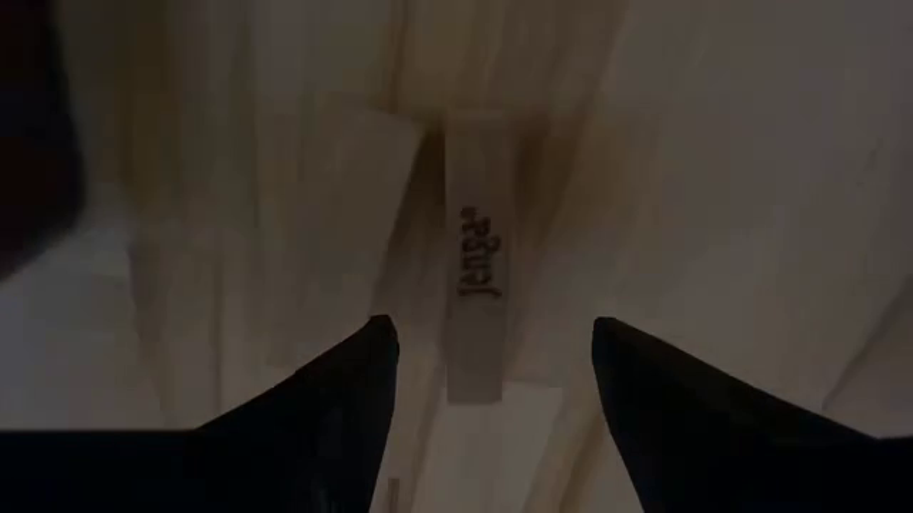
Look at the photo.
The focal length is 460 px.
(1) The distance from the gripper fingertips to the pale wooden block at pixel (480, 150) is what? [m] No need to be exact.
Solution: 0.04
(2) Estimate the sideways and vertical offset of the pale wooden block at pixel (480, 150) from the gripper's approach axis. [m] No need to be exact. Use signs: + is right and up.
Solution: (-0.01, 0.04)
